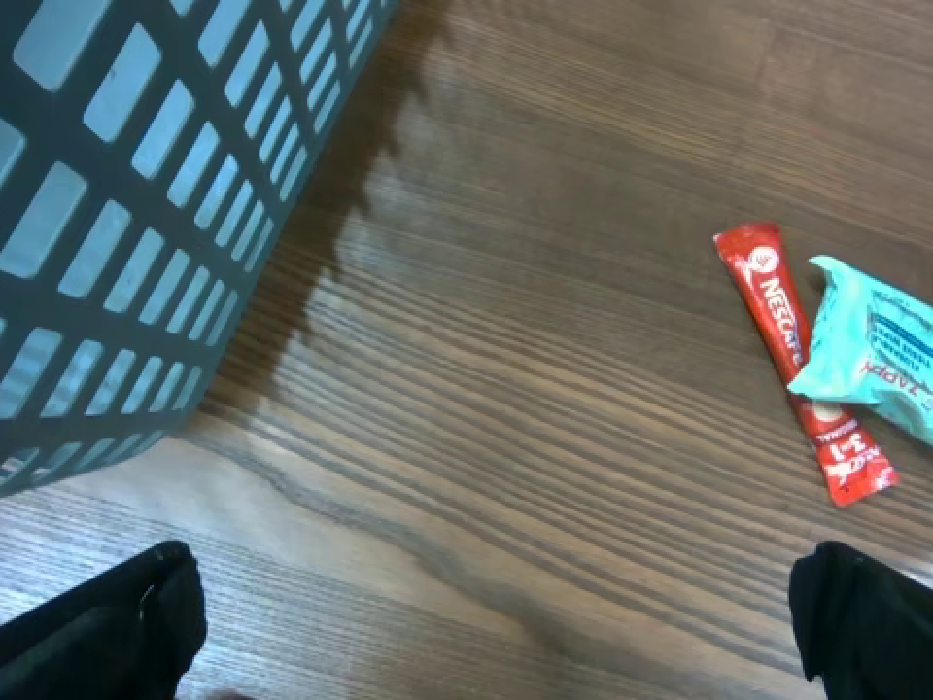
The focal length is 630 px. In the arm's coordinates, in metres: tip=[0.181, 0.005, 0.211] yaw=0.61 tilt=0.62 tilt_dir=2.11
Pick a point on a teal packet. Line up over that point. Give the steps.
Teal packet: pixel (904, 362)
Going straight down, the gripper lands at: (482, 490)
Error right in the picture ≈ 0.203 m
Error up in the picture ≈ 0.063 m
Picture right, in the arm's axes = (cos(yaw), sin(yaw)) = (cos(0.61), sin(0.61)) = (0.820, 0.573)
Picture up, in the arm's axes = (-sin(yaw), cos(yaw)) = (-0.573, 0.820)
Move = error right × picture right + error up × picture up = 0.203 × (0.820, 0.573) + 0.063 × (-0.573, 0.820) = (0.130, 0.168) m
Goal = tip + move = (0.181, 0.005) + (0.130, 0.168) = (0.311, 0.173) m
Length of the move = √(0.130² + 0.168²) = 0.212 m
Already lined up (within 0.02 m)? 0.212 ≥ 0.02, so no
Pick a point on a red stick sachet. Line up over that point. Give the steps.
Red stick sachet: pixel (858, 467)
Going straight down, the gripper lands at: (482, 490)
Error right in the picture ≈ 0.189 m
Error up in the picture ≈ 0.013 m
Picture right, in the arm's axes = (cos(yaw), sin(yaw)) = (cos(0.61), sin(0.61)) = (0.820, 0.573)
Picture up, in the arm's axes = (-sin(yaw), cos(yaw)) = (-0.573, 0.820)
Move = error right × picture right + error up × picture up = 0.189 × (0.820, 0.573) + 0.013 × (-0.573, 0.820) = (0.148, 0.119) m
Goal = tip + move = (0.181, 0.005) + (0.148, 0.119) = (0.329, 0.124) m
Length of the move = √(0.148² + 0.119²) = 0.190 m
Already lined up (within 0.02 m)? 0.190 ≥ 0.02, so no
